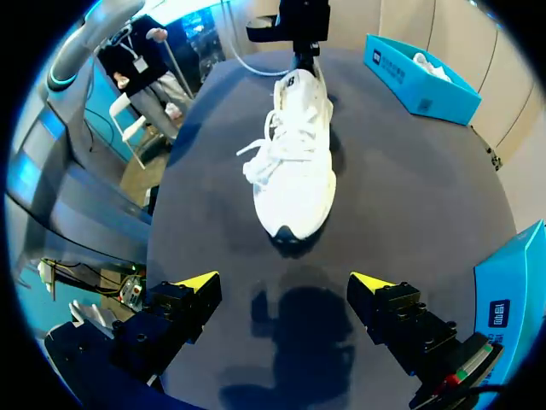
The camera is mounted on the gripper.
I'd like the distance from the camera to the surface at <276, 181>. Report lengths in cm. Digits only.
19.4

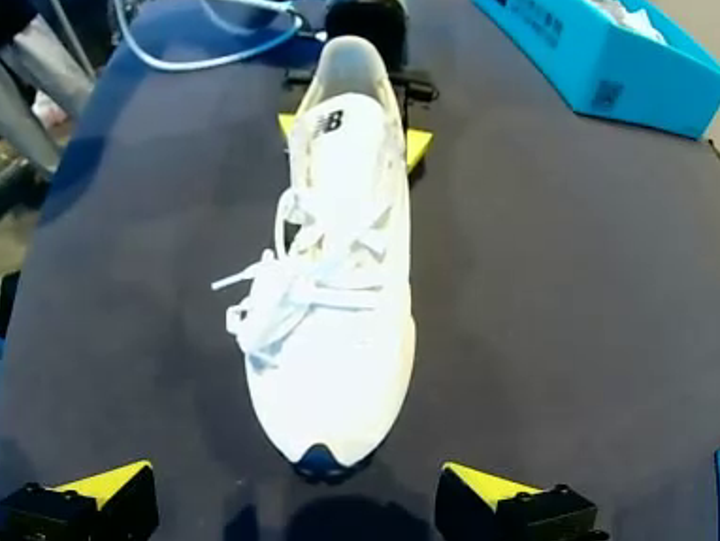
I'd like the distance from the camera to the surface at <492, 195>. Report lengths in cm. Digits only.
34.4

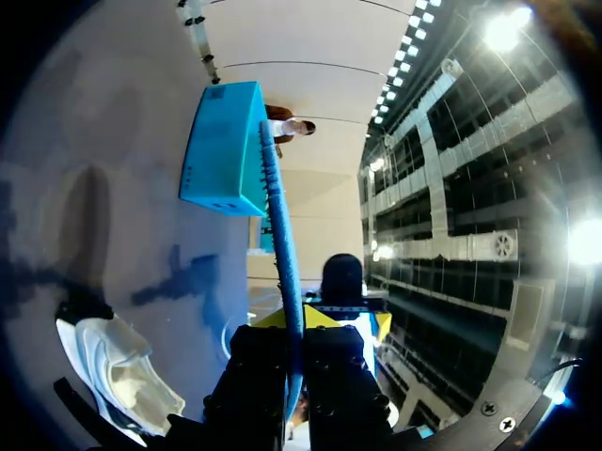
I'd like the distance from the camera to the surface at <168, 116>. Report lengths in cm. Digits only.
26.7

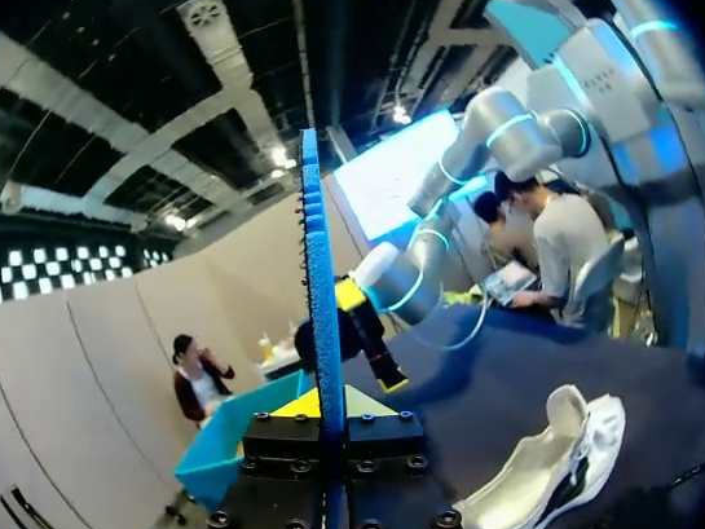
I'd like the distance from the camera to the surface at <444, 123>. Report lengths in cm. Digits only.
171.5

